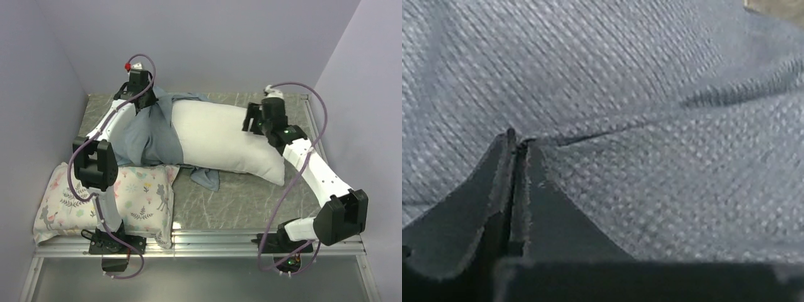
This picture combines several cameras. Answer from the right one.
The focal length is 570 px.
- How far does the camera sit from the spot at column 703, row 48?
- about 19.4 cm
- what is distance of the spot at column 681, row 161 to the camera
- about 17.5 cm
- How far is the spot at column 503, row 106 from where the picture was taken?
- about 17.6 cm
- The spot at column 765, row 214 is how far from the camera?
- about 17.7 cm
- Please give distance of the spot at column 503, row 106 from the spot at column 681, row 161.
- about 5.7 cm
- How far is the spot at column 614, row 45 from where the picture was taken?
- about 18.0 cm
- What's the range from the camera to the spot at column 770, row 156?
- about 18.4 cm
- Length of the straight line joining the spot at column 770, row 156 and the spot at column 614, row 45?
- about 6.0 cm
